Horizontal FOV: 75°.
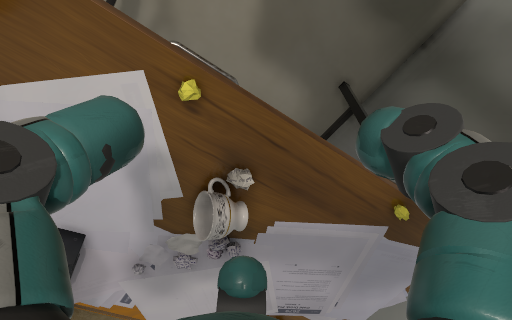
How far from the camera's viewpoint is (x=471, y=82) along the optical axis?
3.078 ft

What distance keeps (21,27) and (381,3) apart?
1044 mm

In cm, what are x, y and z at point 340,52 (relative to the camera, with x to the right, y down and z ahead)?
(29.7, -37.8, 117.2)

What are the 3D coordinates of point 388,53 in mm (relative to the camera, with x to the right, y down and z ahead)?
(472, -380, 1186)

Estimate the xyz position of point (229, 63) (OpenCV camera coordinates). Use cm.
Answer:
(-9.3, -33.9, 116.9)

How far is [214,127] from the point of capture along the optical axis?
445 mm

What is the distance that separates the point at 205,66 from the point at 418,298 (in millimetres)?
379

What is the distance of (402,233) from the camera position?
0.619m

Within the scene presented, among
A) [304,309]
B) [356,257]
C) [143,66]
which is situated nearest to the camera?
[143,66]

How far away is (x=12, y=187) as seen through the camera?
0.213 feet

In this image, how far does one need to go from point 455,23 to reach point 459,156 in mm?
1257

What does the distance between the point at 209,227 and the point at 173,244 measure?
10.6cm

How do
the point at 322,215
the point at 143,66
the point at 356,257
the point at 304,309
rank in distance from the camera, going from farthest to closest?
the point at 304,309 → the point at 356,257 → the point at 322,215 → the point at 143,66

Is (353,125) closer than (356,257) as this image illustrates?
No

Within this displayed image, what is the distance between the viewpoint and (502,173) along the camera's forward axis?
0.069 metres

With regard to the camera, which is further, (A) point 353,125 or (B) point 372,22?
(A) point 353,125

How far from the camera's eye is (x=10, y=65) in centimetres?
37.4

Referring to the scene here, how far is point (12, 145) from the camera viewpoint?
0.070m

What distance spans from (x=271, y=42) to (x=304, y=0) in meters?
0.165

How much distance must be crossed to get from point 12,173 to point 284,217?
52.0 cm

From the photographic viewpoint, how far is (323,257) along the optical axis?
0.648m

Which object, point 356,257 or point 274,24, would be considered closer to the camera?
point 356,257

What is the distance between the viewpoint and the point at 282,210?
0.557 meters
